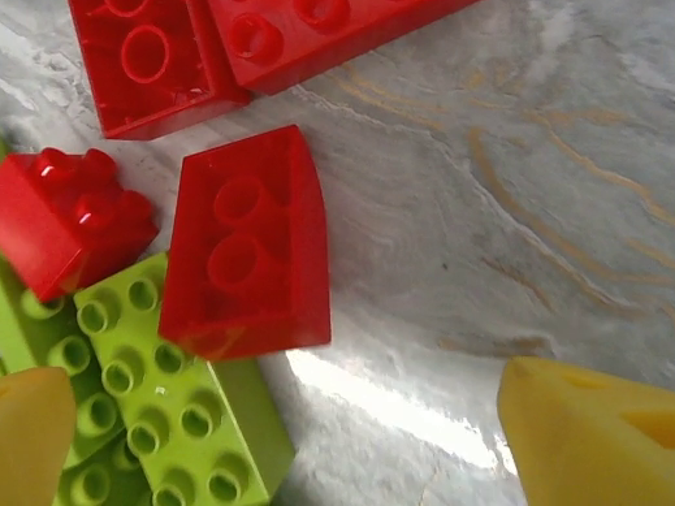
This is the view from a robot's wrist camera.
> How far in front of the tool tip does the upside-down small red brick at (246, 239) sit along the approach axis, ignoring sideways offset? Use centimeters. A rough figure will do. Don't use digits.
three centimetres
